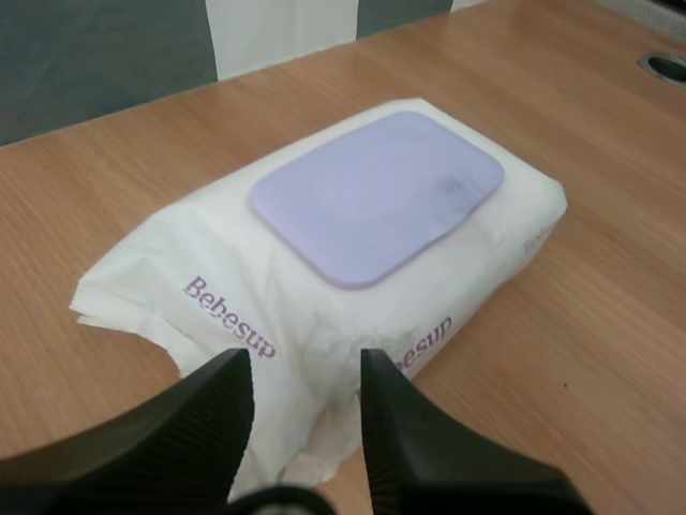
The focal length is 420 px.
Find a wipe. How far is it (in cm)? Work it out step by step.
Position in the image: (204, 281)
Endpoints: (243, 168), (422, 366)
Span in pixels = √((422 − 243)² + (366 − 168)²) = 267 px
Real span ≈ 11.0 cm
Depth = focal length × real span ÷ span in pixels = 420 × 11.0 ÷ 267 = 17.3 cm
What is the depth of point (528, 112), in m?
0.38
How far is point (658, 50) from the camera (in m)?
0.50
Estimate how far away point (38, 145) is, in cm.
25.9
